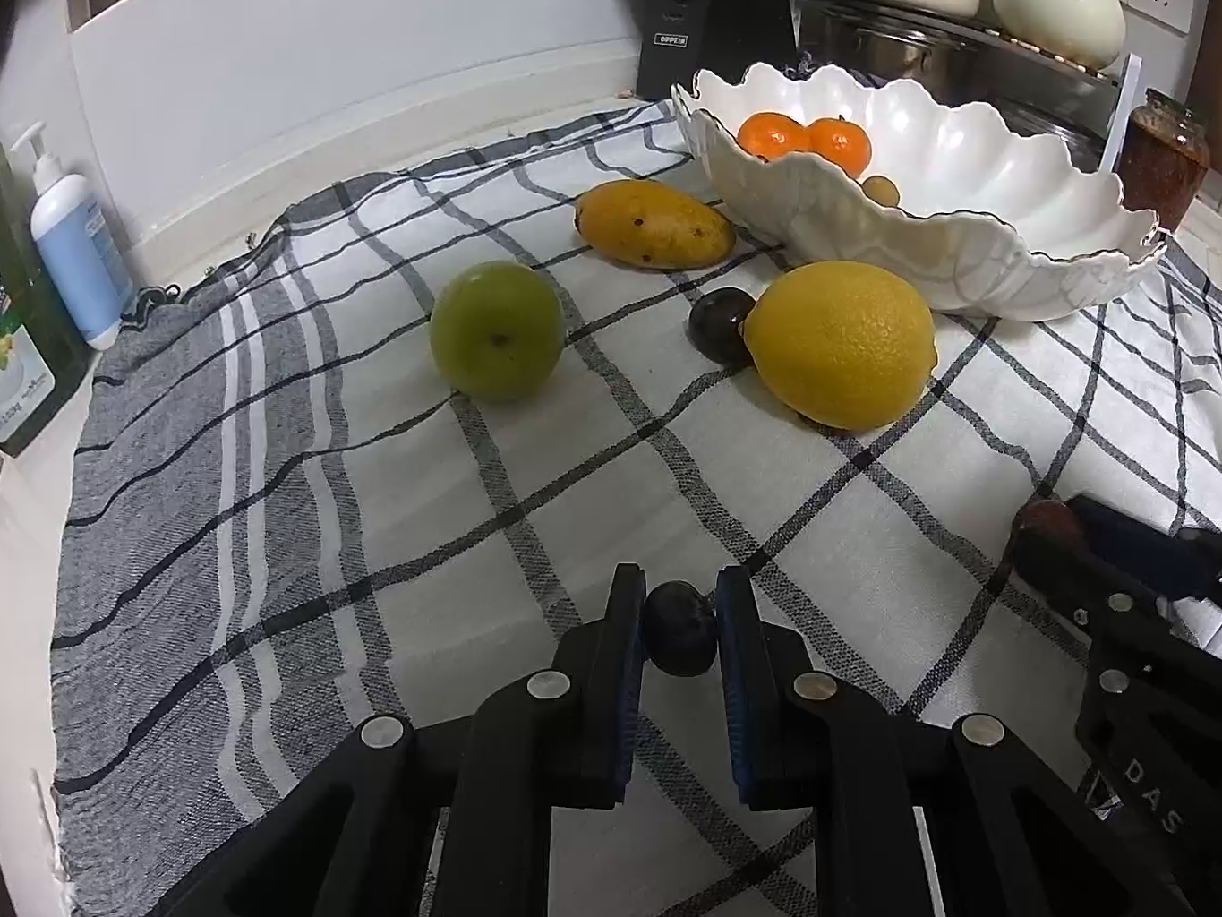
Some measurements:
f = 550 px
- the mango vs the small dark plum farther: The mango.
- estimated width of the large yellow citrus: 6 cm.
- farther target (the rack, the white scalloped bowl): The rack.
